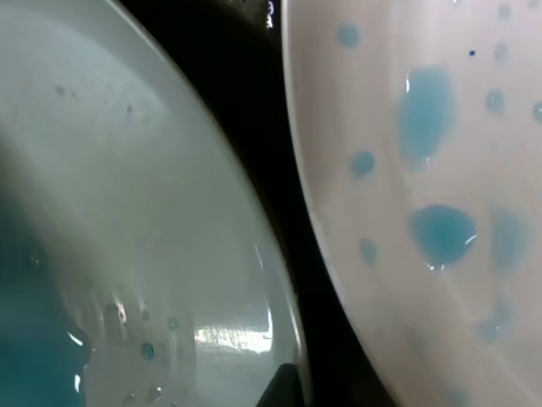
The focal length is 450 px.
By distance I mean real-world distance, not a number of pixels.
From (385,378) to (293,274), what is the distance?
31 mm

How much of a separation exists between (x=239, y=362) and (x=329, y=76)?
0.223ft

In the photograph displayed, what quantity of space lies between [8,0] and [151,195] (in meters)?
0.057

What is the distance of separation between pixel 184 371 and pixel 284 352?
1.23 inches

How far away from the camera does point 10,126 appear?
0.398ft

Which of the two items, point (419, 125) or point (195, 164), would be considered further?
point (195, 164)

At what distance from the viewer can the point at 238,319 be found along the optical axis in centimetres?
10.6

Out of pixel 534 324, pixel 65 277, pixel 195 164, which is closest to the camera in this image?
pixel 534 324

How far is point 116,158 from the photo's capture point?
112 millimetres

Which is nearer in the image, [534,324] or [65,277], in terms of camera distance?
[534,324]

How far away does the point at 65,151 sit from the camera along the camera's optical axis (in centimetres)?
11.7

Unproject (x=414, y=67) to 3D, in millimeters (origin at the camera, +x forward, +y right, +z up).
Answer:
(76, 25, 23)

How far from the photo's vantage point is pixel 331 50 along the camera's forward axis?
0.078 meters

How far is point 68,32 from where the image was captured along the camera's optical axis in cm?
11.0

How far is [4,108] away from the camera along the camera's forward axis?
12.1cm

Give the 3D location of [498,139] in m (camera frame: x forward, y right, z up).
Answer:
(0.073, 0.038, 0.011)

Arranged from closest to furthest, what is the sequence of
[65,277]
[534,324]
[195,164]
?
[534,324] → [195,164] → [65,277]

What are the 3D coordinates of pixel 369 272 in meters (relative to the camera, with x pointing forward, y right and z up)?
(0.080, 0.018, -0.013)

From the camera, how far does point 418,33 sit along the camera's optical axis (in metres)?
0.074

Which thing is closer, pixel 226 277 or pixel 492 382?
pixel 492 382

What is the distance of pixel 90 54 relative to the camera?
109 millimetres

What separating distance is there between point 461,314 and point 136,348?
0.275 ft
